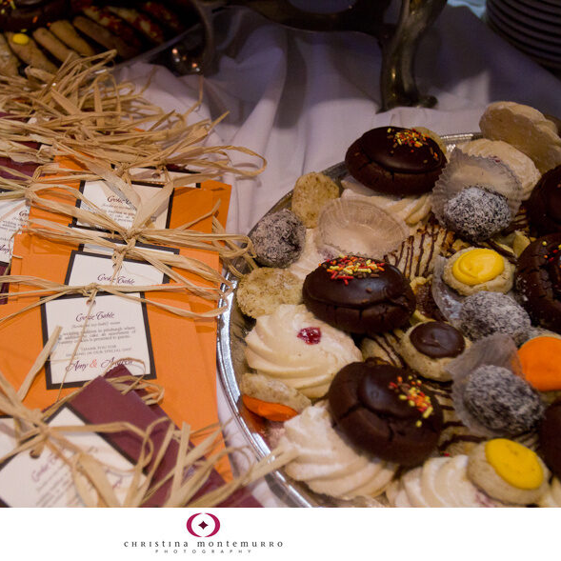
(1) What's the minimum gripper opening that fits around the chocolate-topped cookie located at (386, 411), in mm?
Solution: 62
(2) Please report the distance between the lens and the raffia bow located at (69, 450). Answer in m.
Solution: 0.388
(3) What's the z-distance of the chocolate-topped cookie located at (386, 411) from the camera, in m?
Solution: 0.383
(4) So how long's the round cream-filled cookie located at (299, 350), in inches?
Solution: 2.6
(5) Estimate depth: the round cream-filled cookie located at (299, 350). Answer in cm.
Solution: 43.3
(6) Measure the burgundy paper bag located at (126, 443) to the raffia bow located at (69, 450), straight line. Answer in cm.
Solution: 2.9
